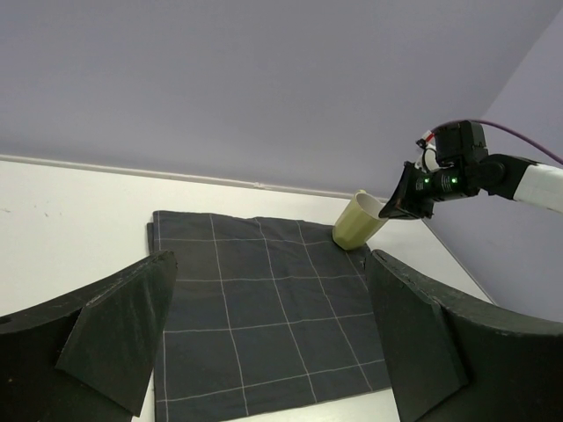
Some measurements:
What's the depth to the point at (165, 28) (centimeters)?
57.8 cm
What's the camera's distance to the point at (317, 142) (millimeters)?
828 mm
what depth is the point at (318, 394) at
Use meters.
0.472 m
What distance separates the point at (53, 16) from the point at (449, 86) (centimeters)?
81.9 cm
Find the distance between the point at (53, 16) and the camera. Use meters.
0.523 m
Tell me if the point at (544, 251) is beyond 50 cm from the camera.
Yes
